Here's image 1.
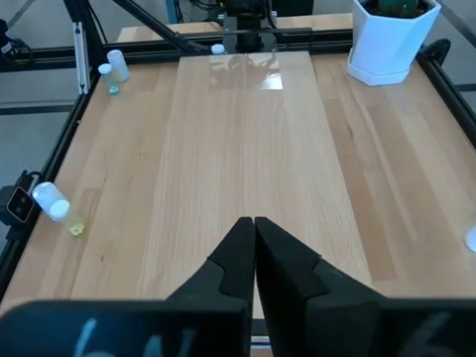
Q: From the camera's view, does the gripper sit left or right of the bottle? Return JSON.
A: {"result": "right"}
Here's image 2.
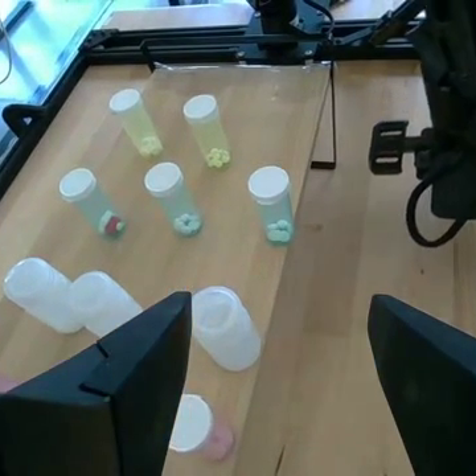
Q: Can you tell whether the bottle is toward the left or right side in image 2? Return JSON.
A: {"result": "left"}
